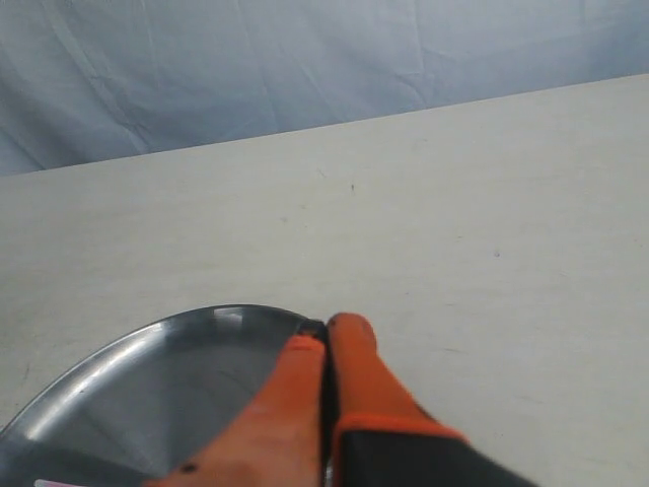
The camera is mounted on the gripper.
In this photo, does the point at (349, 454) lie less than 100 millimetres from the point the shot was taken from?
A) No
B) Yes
B
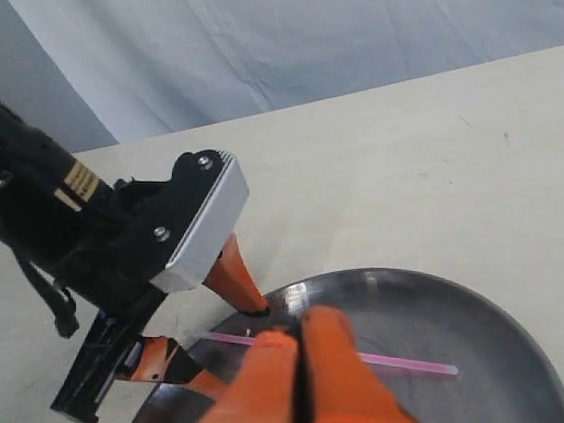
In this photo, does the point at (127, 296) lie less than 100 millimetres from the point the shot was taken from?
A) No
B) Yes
A
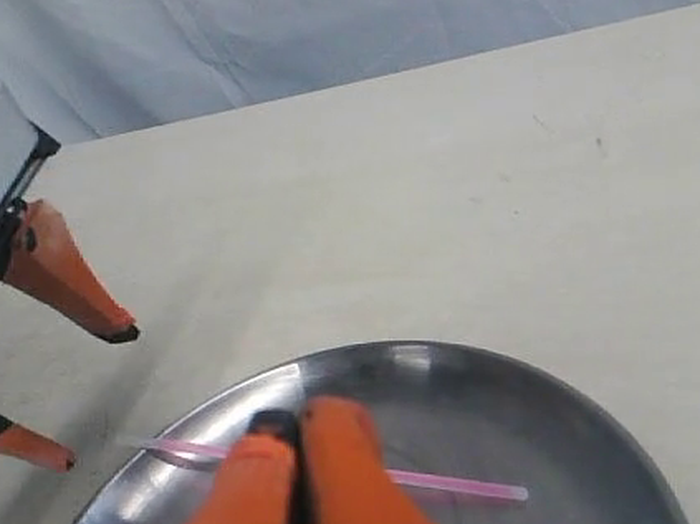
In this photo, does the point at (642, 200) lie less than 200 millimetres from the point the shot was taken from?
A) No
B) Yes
A
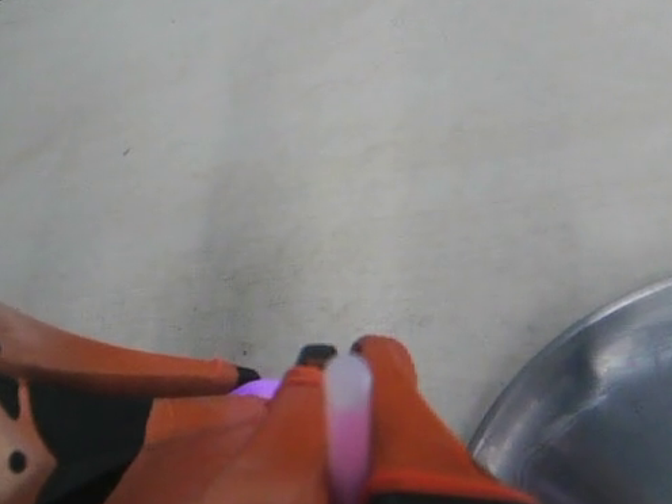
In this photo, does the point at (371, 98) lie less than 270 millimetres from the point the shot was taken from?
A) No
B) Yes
A
